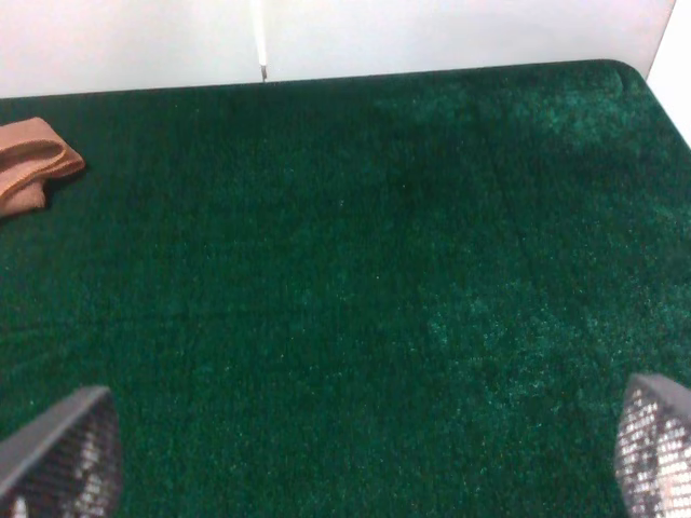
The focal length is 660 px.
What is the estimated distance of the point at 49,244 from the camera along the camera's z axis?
1.706 feet

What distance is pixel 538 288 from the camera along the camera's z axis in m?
0.48

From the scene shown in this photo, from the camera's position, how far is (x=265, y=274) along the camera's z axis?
1.619 ft

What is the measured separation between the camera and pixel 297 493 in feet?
1.26

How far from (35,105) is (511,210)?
460 mm

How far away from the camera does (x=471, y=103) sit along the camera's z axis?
24.82 inches

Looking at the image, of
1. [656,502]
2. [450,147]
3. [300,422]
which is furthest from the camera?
[450,147]

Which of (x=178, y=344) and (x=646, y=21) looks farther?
(x=646, y=21)

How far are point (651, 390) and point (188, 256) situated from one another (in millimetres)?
440

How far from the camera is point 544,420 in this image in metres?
0.41

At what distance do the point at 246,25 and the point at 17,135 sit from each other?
0.757 feet

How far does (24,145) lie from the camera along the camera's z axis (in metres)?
0.55

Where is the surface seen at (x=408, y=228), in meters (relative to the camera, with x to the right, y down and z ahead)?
(0.048, -0.025, 0.522)

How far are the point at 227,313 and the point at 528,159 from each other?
293 mm

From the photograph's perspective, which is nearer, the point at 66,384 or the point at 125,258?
the point at 66,384

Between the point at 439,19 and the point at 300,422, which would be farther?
the point at 439,19

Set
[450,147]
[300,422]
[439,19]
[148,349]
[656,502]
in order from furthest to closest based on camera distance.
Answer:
1. [439,19]
2. [450,147]
3. [148,349]
4. [300,422]
5. [656,502]

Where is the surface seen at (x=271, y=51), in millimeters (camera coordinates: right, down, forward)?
(-76, -208, 659)

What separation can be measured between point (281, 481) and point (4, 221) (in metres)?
0.32

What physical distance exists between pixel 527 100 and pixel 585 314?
0.25 metres

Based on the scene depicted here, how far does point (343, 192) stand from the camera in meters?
0.55

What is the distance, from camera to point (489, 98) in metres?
0.63

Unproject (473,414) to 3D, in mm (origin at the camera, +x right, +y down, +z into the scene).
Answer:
(78, 97, 413)
